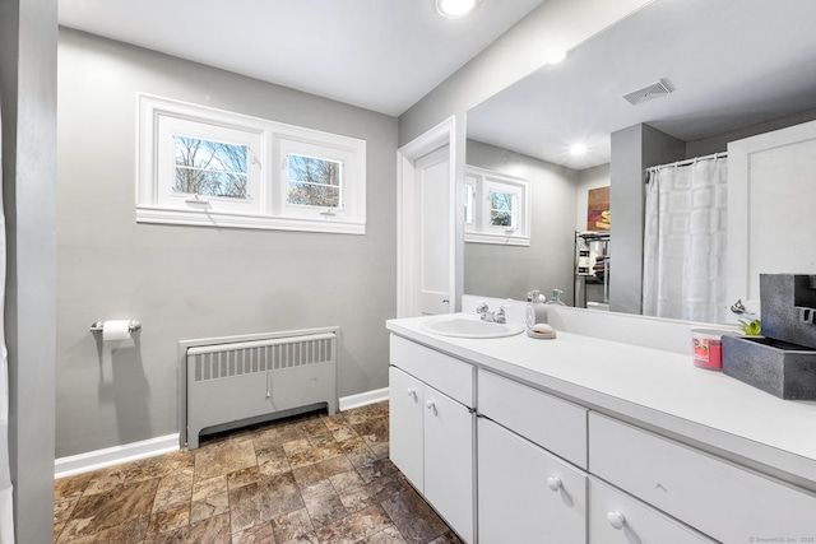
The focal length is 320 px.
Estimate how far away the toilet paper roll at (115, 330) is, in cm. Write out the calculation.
Edge pixels: (102, 332), (130, 332)
Physical size ≈ 15.8 cm
Apparent size = 130 - 102 = 28 px
Distance from the camera = focal length · physical size / apparent size = 320 · 15.8 / 28 = 180.6 cm
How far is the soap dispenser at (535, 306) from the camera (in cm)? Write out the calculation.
Edge pixels: (533, 289), (533, 326)
Physical size ≈ 17.5 cm
Apparent size = 326 - 289 = 37 px
Distance from the camera = focal length · physical size / apparent size = 320 · 17.5 / 37 = 151.4 cm
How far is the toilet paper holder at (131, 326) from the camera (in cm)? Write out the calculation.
Edge pixels: (90, 326), (141, 326)
Physical size ≈ 29.0 cm
Apparent size = 141 - 90 = 51 px
Distance from the camera = focal length · physical size / apparent size = 320 · 29.0 / 51 = 182.0 cm
